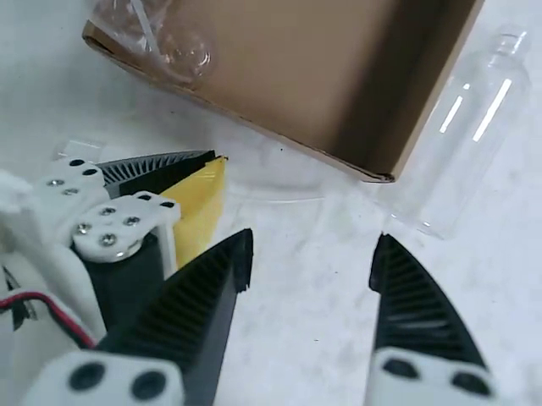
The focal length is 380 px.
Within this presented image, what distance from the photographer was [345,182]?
0.770 ft

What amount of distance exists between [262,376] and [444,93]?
0.675ft

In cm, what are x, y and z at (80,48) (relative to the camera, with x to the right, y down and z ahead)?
(-12.1, -9.4, 23.3)

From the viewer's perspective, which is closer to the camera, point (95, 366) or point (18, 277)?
point (95, 366)

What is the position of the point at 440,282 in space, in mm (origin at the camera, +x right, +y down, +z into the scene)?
(99, 49, 234)

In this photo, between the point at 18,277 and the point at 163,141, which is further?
the point at 163,141

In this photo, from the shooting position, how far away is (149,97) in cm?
23.4

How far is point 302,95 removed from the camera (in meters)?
0.233

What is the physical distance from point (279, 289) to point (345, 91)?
0.418ft

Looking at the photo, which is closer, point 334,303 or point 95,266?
point 95,266

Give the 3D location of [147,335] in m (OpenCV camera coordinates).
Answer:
(-0.030, 0.030, 0.086)

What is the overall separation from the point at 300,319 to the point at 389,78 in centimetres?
15.7

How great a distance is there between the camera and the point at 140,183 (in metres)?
0.164

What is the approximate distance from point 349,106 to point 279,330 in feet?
0.470

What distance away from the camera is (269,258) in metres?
0.234

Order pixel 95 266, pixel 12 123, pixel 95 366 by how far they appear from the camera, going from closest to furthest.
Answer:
pixel 95 366, pixel 95 266, pixel 12 123

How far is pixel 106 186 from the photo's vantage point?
0.502ft

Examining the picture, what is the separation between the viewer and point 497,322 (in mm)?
234

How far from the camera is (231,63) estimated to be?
0.762ft

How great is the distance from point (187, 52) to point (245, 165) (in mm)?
75

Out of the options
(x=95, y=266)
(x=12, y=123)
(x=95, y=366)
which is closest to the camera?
(x=95, y=366)

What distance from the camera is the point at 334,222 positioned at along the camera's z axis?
23.4 cm

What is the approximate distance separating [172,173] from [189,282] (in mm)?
82
